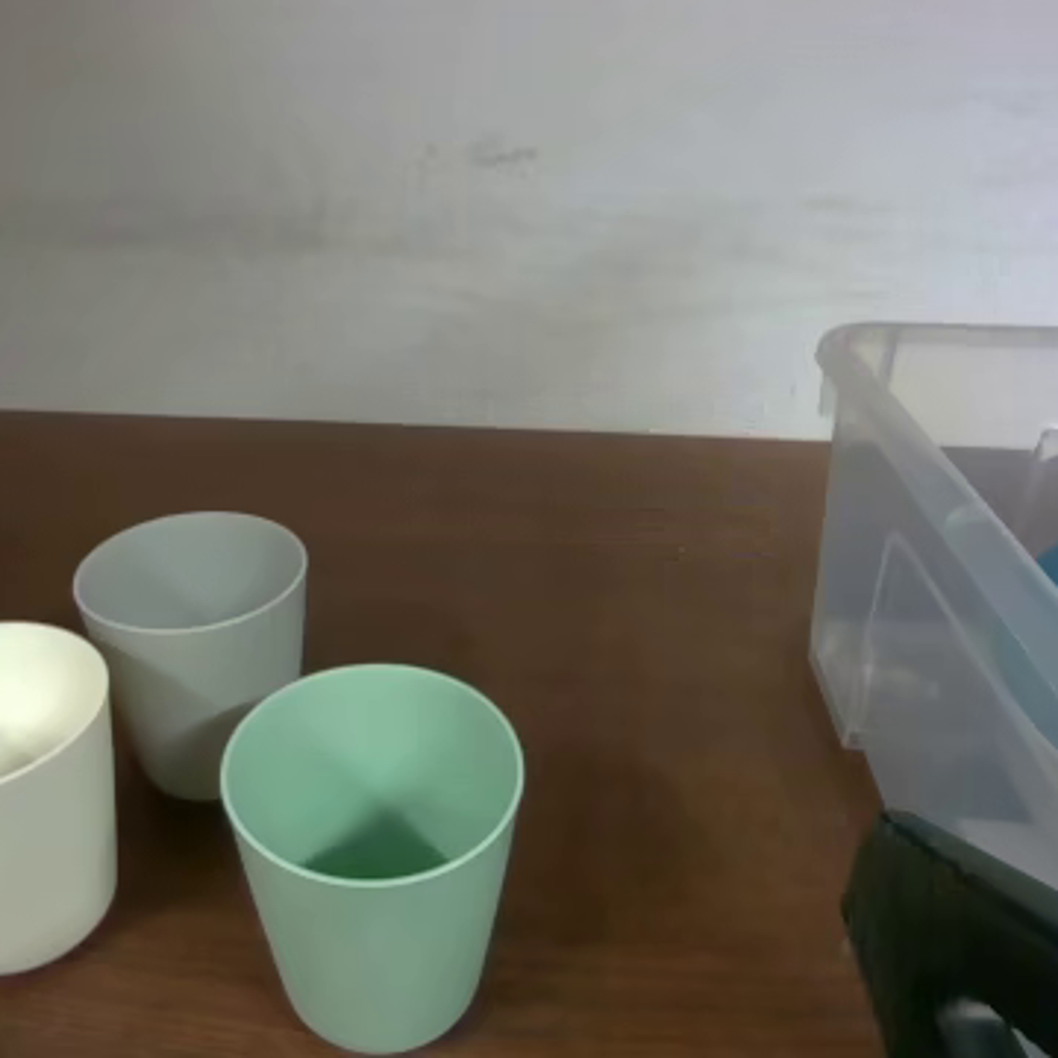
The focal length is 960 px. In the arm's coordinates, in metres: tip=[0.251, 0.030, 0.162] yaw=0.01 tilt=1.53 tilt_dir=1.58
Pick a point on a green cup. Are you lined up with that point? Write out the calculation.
Green cup: pixel (374, 774)
Where the gripper would land if lowered vertically: below the image
Error right in the image: about -0.010 m
Error up in the image: about 0.150 m
Image right, in the arm's axes = (cos(yaw), sin(yaw)) = (cos(0.01), sin(0.01)) = (1.000, 0.010)
Image up, in the arm's axes = (-sin(yaw), cos(yaw)) = (-0.010, 1.000)
Move = error right * image right + error up * image up = -0.010 * (1.000, 0.010) + 0.150 * (-0.010, 1.000) = (-0.011, 0.150) m
Goal = tip + move = (0.251, 0.030) + (-0.011, 0.150) = (0.240, 0.180) m
Distance to move = sqrt((-0.011)^2 + 0.150^2) = 0.150 m
Lined up (within 0.02 m)? 0.150 >= 0.02, so no
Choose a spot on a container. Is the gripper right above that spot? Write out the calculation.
Container: pixel (1027, 436)
Where the gripper would land if lowered vertically: below the image
Error right in the image: about 0.242 m
Error up in the image: about 0.278 m
Image right, in the arm's axes = (cos(yaw), sin(yaw)) = (cos(0.01), sin(0.01)) = (1.000, 0.010)
Image up, in the arm's axes = (-sin(yaw), cos(yaw)) = (-0.010, 1.000)
Move = error right * image right + error up * image up = 0.242 * (1.000, 0.010) + 0.278 * (-0.010, 1.000) = (0.239, 0.280) m
Goal = tip + move = (0.251, 0.030) + (0.239, 0.280) = (0.490, 0.310) m
Distance to move = sqrt(0.239^2 + 0.280^2) = 0.368 m
Lined up (within 0.02 m)? 0.368 >= 0.02, so no
